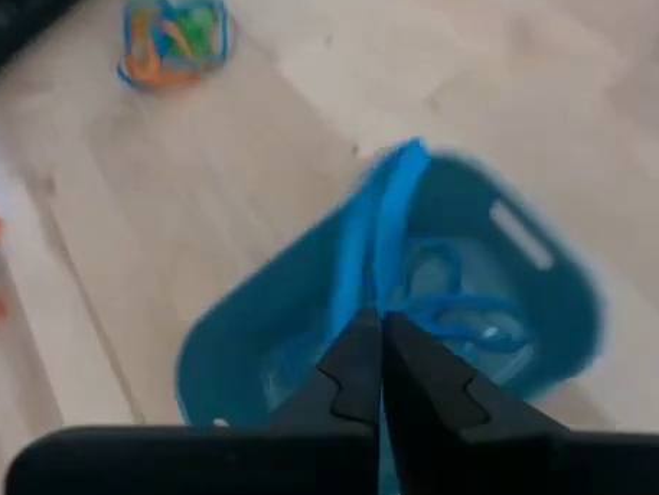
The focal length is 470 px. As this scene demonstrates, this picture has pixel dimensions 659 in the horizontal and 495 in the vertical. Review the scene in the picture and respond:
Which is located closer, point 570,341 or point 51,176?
point 570,341

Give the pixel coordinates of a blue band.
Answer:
(374, 238)

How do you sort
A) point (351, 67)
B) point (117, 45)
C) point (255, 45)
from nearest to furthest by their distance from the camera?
point (351, 67), point (255, 45), point (117, 45)

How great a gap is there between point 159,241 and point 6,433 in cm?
15.0

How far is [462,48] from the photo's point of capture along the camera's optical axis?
0.269m

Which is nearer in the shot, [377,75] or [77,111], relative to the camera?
[377,75]

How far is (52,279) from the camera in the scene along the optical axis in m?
0.318

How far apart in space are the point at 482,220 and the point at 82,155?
0.961 ft

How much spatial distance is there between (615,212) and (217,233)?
8.42 inches

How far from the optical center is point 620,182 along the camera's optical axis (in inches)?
8.53

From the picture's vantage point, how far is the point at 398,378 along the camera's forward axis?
3.29 inches

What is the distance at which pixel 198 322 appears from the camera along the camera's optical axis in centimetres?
19.7

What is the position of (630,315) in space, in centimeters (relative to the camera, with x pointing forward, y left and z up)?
(19.8, -13.1, -2.9)

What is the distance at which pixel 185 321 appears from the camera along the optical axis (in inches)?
10.74

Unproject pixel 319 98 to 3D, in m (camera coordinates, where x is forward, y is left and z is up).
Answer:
(0.291, 0.006, 0.093)

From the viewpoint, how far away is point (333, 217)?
19.5cm

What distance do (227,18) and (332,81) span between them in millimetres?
113

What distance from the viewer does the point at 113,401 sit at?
0.272m
